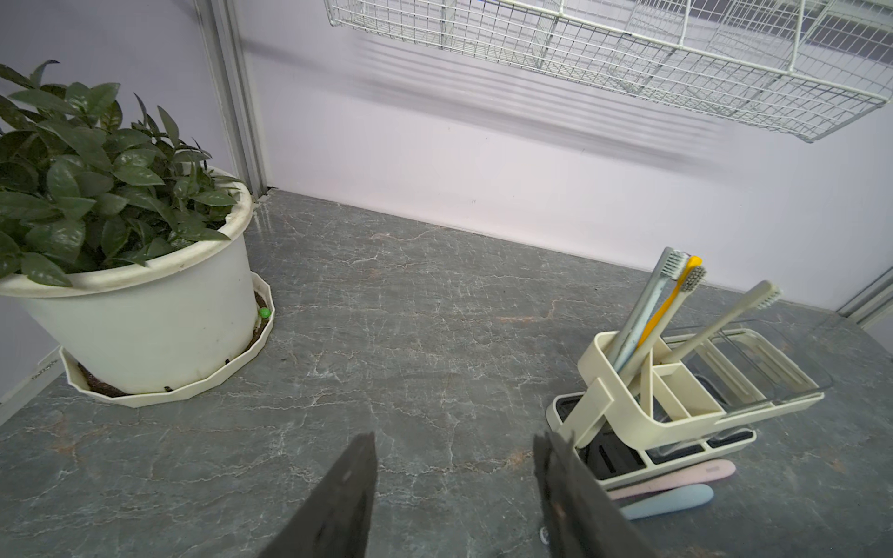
**Question:** What's the left-right separation from the fingertips to the holder at (628, 401)? (in cm) Leave out the unit. Use signs: + is right.
**Answer:** 13.1

**Question:** From where this photo was taken, how far away is the holder at (628, 401)? (in cm) Leave out the unit.
**Answer:** 23.1

